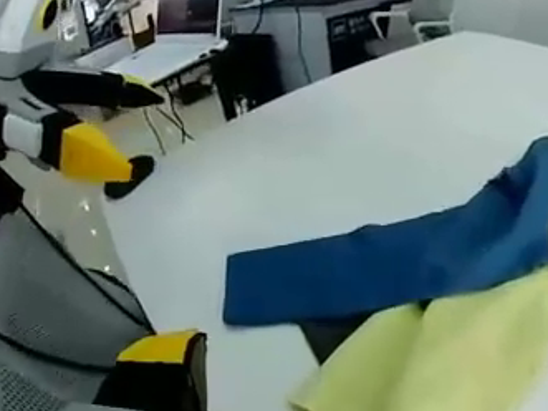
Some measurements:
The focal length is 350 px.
Tell me how far into the scene point (259, 15) sits, measured from the camera. (in cm)
Answer:
240.5
Check: point (156, 358) nearer than 4 cm to camera?
Answer:
No
Any idea how far point (156, 358) is from point (259, 15)? (in cm)
Answer:
273.8
Could you check if point (394, 32) is closer to the camera than 100 cm?
Answer:
No
Tell me the distance from the camera to point (323, 372). (in cm)
Answer:
22.5
is point (235, 373) closer than 20 cm to the camera
Answer:
No
i need the depth for point (115, 229)
(in cm)
Answer:
45.9
